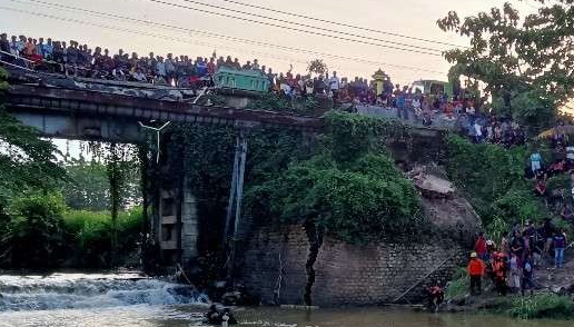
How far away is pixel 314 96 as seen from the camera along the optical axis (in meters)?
30.2

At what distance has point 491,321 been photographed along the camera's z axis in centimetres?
1955

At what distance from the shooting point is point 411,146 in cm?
3057

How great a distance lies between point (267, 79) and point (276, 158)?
3.61 meters

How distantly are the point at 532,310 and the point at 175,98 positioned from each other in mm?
13749

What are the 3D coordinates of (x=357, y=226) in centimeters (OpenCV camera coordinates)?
(209, 186, 2405)

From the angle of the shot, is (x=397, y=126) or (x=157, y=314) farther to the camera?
(x=397, y=126)

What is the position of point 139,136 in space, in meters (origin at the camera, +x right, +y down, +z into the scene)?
(-5.02, -0.93, 27.60)

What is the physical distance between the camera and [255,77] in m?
29.4

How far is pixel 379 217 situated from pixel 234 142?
20.8 ft

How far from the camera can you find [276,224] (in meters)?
26.1

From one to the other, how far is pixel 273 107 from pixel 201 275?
6661 millimetres

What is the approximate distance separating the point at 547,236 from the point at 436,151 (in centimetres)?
675

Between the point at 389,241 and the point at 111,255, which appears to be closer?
the point at 389,241

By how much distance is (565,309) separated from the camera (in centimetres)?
2016

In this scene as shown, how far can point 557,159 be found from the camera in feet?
104

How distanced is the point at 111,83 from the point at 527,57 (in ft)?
65.7

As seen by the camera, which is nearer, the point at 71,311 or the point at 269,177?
the point at 71,311

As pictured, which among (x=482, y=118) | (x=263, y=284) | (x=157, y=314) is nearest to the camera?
(x=157, y=314)

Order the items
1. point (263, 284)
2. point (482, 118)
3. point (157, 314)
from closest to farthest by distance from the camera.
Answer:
point (157, 314)
point (263, 284)
point (482, 118)

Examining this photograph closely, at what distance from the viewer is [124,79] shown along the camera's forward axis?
2773 centimetres

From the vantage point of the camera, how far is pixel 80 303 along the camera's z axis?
2306 centimetres

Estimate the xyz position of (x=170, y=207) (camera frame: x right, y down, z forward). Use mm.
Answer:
(-4309, 1628, 29969)
